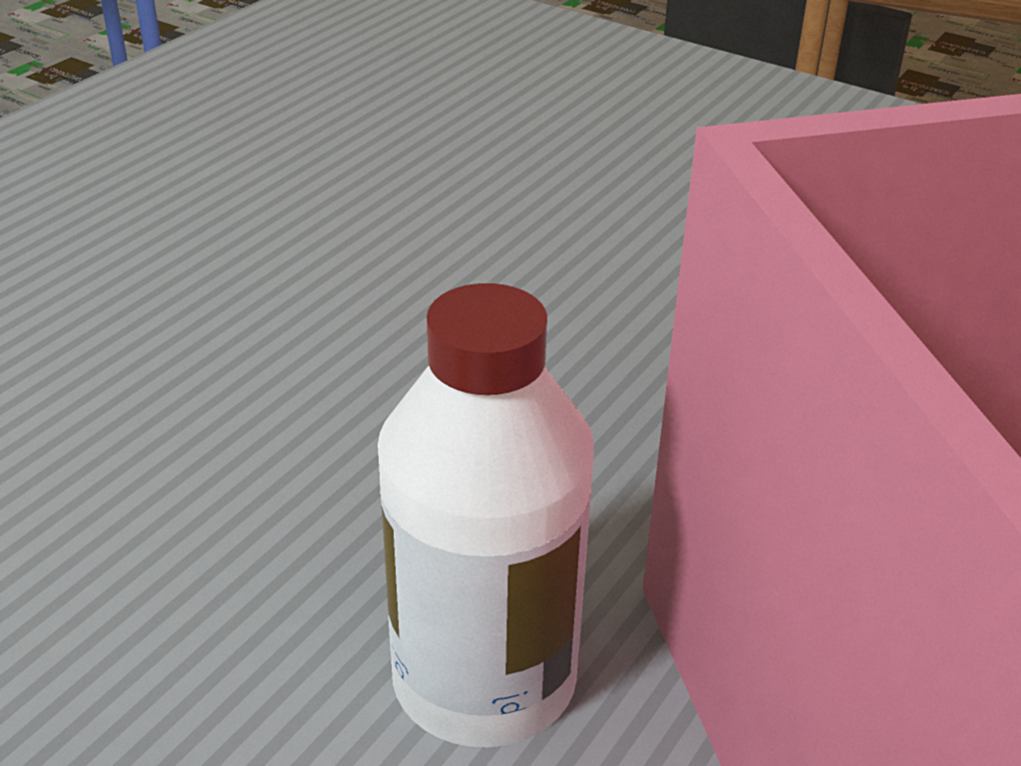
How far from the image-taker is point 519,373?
310 mm

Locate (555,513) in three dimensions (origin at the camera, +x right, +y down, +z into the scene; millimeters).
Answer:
(12, 33, 326)

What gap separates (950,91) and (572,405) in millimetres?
2321

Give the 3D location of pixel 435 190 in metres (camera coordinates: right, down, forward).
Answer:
(-0.038, -0.096, 0.636)

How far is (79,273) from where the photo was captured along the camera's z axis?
0.571 m

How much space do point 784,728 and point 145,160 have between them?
0.468 metres

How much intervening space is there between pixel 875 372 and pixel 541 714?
0.173 meters

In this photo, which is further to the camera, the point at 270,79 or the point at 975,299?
the point at 270,79

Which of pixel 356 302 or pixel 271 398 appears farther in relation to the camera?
pixel 356 302

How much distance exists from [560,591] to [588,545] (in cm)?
9.6

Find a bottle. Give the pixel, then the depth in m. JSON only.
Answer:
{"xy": [485, 525], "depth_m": 0.319}

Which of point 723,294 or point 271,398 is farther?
point 271,398

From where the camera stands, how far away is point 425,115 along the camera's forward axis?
70.1 centimetres

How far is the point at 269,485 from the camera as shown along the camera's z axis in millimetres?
463

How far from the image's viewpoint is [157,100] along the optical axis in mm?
710

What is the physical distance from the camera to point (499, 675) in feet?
1.168

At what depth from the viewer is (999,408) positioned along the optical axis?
0.399m

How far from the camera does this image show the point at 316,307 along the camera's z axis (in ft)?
1.814
